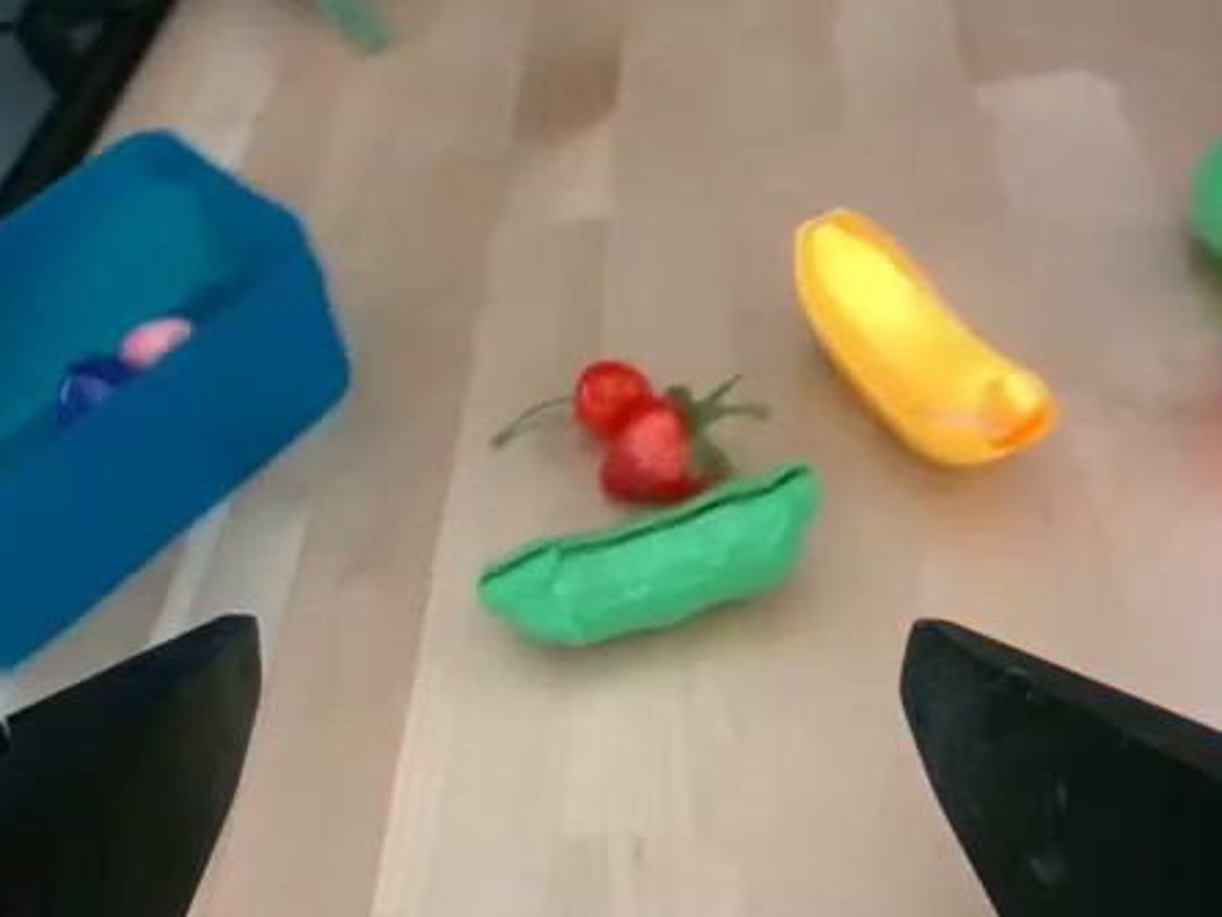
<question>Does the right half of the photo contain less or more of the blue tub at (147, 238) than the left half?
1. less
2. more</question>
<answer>1</answer>
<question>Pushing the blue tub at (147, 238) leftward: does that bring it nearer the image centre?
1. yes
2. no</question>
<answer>2</answer>
